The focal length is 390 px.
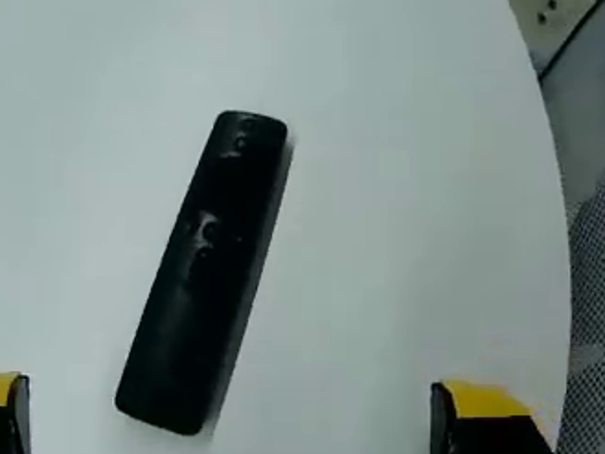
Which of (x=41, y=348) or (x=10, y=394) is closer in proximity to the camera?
(x=10, y=394)

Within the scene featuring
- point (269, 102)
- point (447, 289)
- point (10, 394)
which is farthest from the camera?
point (269, 102)

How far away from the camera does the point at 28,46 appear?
21.9 centimetres

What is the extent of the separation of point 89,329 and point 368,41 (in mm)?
247

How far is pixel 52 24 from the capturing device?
230 millimetres

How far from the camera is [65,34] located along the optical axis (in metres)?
0.226

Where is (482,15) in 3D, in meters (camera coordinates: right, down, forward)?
(0.169, -0.178, 0.281)

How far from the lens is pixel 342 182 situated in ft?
0.656

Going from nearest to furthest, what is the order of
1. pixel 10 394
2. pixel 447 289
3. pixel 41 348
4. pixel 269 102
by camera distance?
pixel 10 394 < pixel 41 348 < pixel 447 289 < pixel 269 102

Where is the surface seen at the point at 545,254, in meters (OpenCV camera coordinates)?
(0.144, 0.019, 0.196)

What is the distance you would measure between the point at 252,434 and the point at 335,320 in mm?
62

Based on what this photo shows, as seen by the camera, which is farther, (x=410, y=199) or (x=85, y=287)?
(x=410, y=199)

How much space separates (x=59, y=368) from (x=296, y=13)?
270 mm

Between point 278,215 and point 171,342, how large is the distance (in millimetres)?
79

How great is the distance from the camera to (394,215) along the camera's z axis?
19.6 cm

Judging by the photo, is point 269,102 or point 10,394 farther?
point 269,102

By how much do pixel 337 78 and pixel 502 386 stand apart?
20.0 centimetres

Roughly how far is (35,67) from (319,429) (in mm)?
288

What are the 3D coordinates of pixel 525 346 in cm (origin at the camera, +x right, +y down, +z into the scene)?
(12.0, 6.5, 17.5)

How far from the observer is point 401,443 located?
0.503 feet

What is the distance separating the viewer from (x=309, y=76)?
227 mm

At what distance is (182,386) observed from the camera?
141 millimetres

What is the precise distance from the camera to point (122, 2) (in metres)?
0.244
